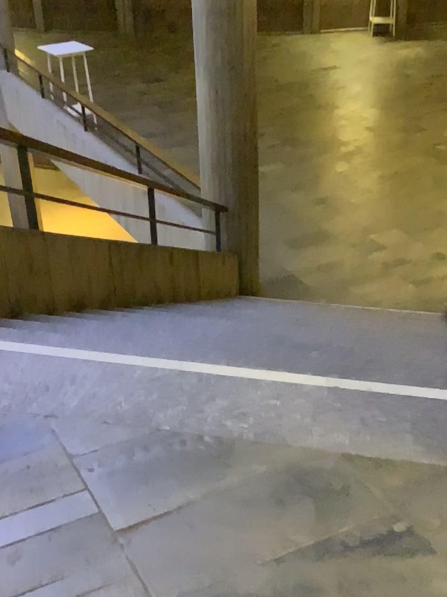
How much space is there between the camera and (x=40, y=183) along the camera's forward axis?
4.26 metres

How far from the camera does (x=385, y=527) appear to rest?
1930 mm

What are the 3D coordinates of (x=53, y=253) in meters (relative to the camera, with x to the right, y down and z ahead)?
(-0.79, -0.21, 4.14)

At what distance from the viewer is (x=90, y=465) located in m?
2.15

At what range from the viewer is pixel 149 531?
1.94 metres

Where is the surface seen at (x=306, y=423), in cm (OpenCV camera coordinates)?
(22, 33, 227)

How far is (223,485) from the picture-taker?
2.07m

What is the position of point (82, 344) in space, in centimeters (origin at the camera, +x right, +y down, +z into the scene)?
(-46, 15, 285)

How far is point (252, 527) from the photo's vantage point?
6.38ft

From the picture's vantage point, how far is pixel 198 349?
2998mm

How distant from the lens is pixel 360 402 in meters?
2.34

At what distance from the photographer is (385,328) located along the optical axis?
3815 mm
